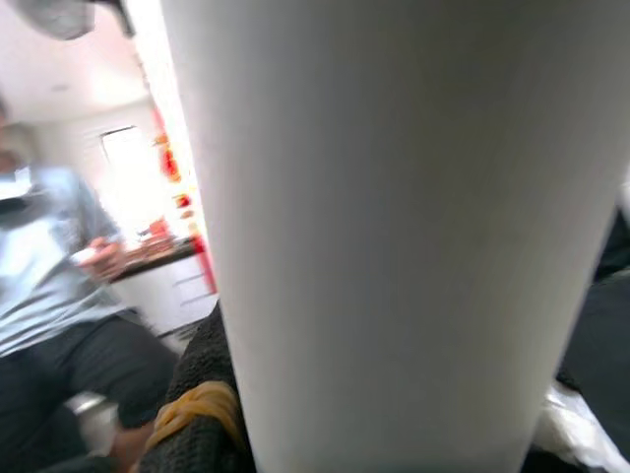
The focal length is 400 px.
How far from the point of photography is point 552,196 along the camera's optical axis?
4.9 centimetres

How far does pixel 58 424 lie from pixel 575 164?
1101 millimetres

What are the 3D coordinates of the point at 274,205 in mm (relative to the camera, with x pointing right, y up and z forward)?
(-5, 4, 52)

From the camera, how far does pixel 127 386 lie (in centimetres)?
89.1

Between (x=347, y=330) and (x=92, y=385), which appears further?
(x=92, y=385)

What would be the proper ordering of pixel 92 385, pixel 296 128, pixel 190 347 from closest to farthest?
pixel 296 128
pixel 190 347
pixel 92 385

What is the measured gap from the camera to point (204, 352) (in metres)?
0.070

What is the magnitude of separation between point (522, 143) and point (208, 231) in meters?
0.045

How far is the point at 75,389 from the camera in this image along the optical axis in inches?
35.73

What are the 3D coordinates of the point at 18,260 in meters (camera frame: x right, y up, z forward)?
(-0.723, -0.066, 0.967)

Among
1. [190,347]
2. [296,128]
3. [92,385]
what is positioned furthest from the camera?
[92,385]

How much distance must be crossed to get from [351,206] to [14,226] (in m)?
1.198

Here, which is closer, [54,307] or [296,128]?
[296,128]

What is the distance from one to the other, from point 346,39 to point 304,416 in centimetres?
5.4

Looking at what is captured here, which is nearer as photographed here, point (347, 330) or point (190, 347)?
point (347, 330)

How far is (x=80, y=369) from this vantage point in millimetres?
913

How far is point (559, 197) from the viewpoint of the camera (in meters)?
0.049

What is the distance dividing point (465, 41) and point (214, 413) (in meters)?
0.065

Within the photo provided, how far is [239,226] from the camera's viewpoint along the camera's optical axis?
2.19 inches

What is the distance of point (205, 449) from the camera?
6.3 centimetres

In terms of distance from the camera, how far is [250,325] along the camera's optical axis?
6.1 cm

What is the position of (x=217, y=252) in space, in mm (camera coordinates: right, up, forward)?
(-15, -3, 62)
